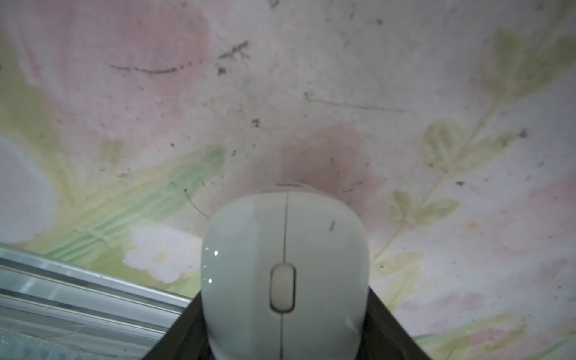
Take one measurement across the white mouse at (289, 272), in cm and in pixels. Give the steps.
Physical size ≈ 5.4 cm
Opposite edges: (201, 272), (368, 272)
Apparent size = 368 - 201 = 167 px
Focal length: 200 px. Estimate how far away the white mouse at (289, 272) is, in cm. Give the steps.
Depth = focal length * physical size / apparent size = 200 * 5.4 / 167 = 6.5 cm
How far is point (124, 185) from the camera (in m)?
0.091
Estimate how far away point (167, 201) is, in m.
0.096
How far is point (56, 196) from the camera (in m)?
0.093
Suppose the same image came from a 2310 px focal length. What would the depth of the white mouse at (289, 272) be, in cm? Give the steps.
Depth = focal length * physical size / apparent size = 2310 * 5.4 / 167 = 74.7 cm
